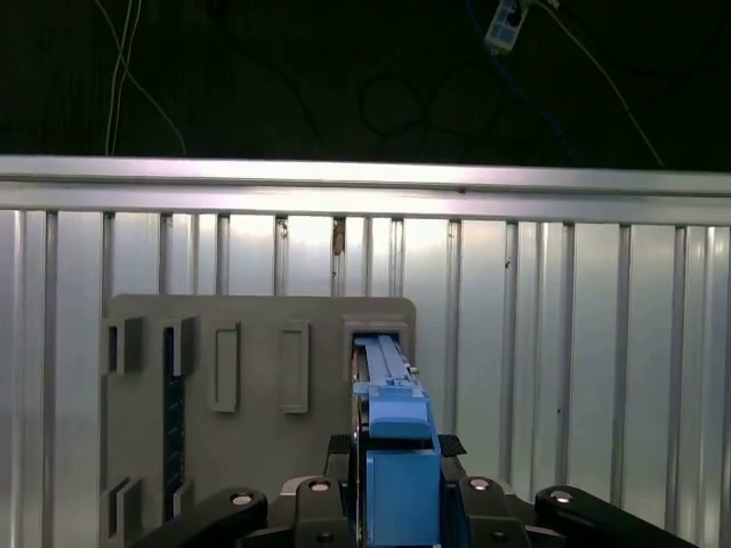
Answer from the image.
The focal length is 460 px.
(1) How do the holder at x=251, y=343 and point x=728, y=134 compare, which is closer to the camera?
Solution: The holder at x=251, y=343.
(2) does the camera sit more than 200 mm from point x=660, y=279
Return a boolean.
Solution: True
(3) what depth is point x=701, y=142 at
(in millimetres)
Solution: 1167 mm.
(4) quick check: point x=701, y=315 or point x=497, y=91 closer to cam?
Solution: Point x=701, y=315.
